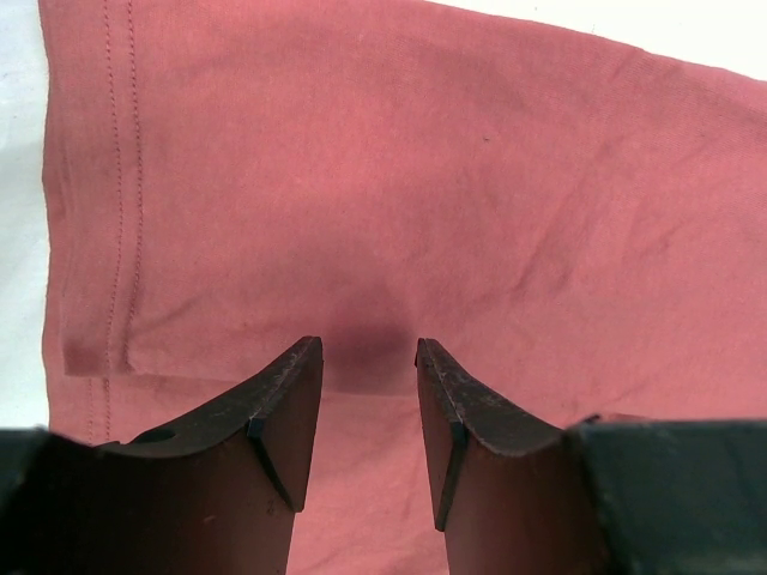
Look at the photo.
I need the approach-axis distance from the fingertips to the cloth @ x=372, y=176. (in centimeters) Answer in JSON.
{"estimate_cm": 4.8}
